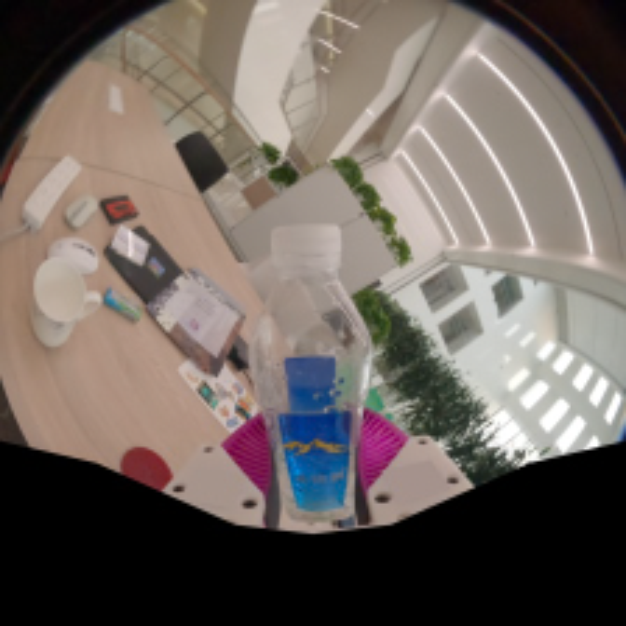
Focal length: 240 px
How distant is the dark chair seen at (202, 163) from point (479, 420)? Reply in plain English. The direct distance between point (479, 420) and the dark chair seen at (202, 163) works out to 3.60 m.
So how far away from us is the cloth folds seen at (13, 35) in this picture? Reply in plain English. I can't tell, because I don't see any cloth folds.
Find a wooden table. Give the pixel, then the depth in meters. (146, 381), 0.32 m
